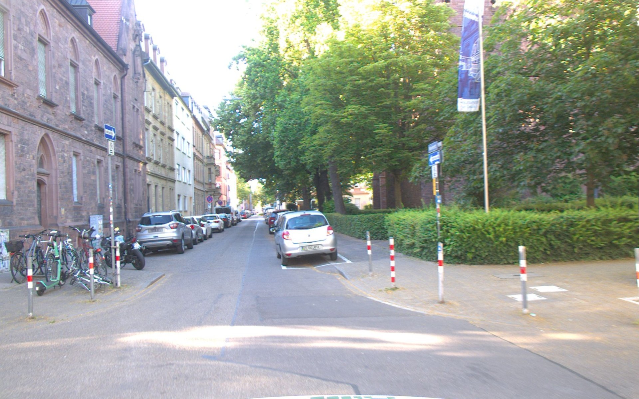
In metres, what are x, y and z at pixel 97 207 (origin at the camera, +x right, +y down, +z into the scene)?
(-10.62, 0.50, 25.07)

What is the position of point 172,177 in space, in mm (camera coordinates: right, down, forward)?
(-12822, -1495, 45217)

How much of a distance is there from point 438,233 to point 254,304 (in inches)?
243

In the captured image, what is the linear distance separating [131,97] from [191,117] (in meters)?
27.8

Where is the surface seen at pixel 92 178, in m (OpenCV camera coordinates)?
(-10.64, -0.79, 24.55)

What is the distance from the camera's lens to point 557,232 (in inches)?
504

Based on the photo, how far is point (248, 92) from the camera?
135ft

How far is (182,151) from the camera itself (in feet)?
171

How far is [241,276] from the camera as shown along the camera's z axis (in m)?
13.1

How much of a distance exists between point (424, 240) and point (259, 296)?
19.8 feet

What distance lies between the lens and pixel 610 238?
1308 centimetres

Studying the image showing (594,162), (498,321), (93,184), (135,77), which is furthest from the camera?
(135,77)

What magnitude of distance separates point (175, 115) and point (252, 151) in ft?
28.1

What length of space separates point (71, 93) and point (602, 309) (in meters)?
20.6

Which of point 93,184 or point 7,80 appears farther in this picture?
point 93,184

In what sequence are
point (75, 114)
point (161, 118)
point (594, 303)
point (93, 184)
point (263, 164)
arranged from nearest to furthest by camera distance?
point (594, 303) < point (75, 114) < point (93, 184) < point (161, 118) < point (263, 164)

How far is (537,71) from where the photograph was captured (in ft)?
57.4

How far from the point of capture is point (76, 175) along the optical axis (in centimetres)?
2298

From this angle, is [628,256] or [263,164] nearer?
[628,256]

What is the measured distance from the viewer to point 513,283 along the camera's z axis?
1018 centimetres

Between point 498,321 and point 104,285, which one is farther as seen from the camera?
point 104,285

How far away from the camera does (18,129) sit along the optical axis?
1720cm

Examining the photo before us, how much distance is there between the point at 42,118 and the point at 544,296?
57.9ft
